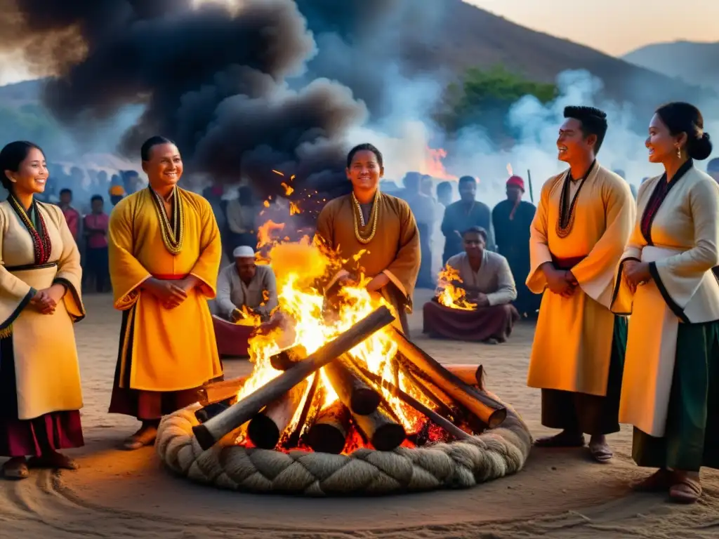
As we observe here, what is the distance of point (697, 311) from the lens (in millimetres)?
4254

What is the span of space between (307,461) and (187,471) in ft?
2.54

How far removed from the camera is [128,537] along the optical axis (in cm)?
371

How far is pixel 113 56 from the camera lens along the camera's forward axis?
65.3 feet

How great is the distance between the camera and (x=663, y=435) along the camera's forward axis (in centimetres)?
425

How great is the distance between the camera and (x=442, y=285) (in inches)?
454

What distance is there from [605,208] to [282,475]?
8.90ft

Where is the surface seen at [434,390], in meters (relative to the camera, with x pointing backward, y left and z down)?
(-5.32, -0.51, 0.82)

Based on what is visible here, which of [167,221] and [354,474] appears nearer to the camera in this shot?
[354,474]

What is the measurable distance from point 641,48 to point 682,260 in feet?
70.5

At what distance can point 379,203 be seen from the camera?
566 centimetres

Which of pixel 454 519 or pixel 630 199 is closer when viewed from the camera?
pixel 454 519

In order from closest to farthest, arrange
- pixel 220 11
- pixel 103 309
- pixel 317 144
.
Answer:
pixel 317 144 → pixel 103 309 → pixel 220 11

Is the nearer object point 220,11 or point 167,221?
point 167,221

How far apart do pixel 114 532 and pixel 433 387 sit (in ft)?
7.64

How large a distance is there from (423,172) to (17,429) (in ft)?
62.7

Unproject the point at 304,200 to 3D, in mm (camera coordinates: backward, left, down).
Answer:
(-11391, 797, -1000)

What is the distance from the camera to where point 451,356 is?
9508mm

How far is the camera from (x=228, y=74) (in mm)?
15609

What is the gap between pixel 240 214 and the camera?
591 inches

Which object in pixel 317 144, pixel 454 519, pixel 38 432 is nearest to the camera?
pixel 454 519

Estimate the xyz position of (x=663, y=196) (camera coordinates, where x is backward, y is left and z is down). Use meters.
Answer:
(-4.45, -1.71, -0.41)

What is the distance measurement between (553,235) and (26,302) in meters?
3.42
